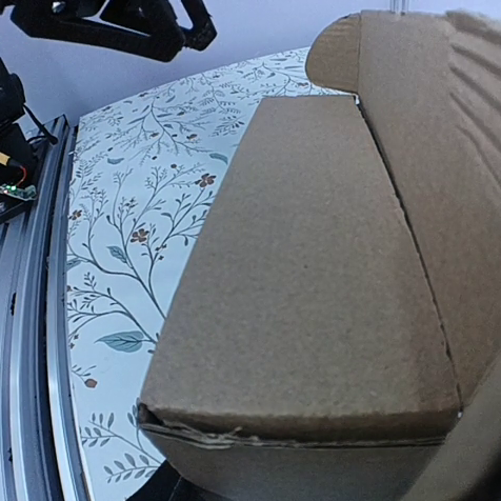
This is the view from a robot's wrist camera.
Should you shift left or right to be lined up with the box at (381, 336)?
Right.
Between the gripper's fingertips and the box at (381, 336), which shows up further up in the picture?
The box at (381, 336).
